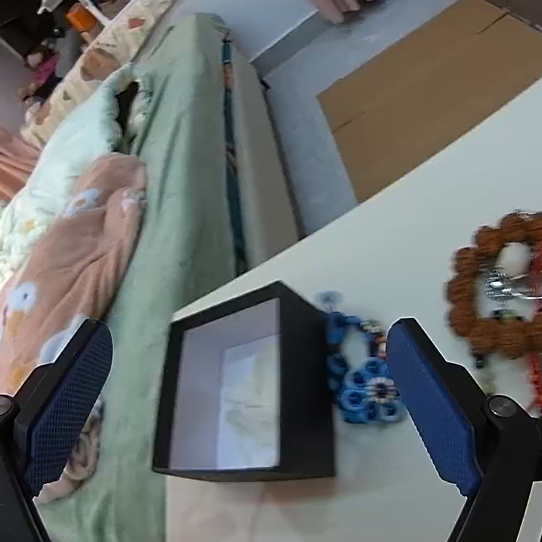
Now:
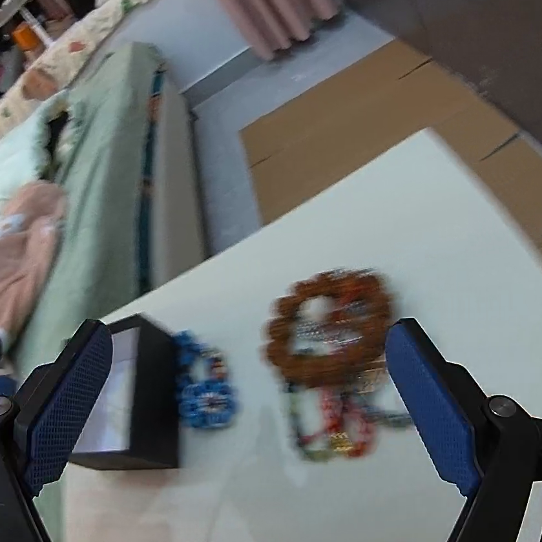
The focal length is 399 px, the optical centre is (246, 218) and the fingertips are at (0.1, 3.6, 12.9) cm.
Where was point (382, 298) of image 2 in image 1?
out of view
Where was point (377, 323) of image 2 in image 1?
out of view
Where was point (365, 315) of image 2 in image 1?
out of view
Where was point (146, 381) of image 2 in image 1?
[292, 365]
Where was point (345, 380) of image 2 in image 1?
out of view
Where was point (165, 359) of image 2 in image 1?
[313, 337]
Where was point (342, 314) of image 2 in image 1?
[540, 264]
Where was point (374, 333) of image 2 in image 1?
out of view
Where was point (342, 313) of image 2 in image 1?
[540, 262]
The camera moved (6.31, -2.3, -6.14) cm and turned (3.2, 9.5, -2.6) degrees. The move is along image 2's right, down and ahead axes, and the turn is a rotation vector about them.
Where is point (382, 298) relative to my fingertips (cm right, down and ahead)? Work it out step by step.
Same point in image 1: out of view, so can't triangulate
Depth by eye ≈ 23.8 cm
Right of the camera ≈ 8.6 cm
Down from the camera ≈ 5.0 cm
Offset = (right, down, depth) − fingertips = (8.6, 5.0, 23.8) − (0.1, 3.6, 12.9) = (8.5, 1.4, 10.9) cm
Is that point where the fingertips would close? no
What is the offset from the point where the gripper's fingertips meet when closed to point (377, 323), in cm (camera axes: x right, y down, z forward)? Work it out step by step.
Same point in image 1: out of view, so can't triangulate
Depth by eye ≈ 22.8 cm
Right of the camera ≈ 8.0 cm
Down from the camera ≈ 6.4 cm
Offset = (right, down, depth) − fingertips = (8.0, 6.4, 22.8) − (0.1, 3.6, 12.9) = (7.9, 2.8, 9.9) cm
Is that point where the fingertips would close? no
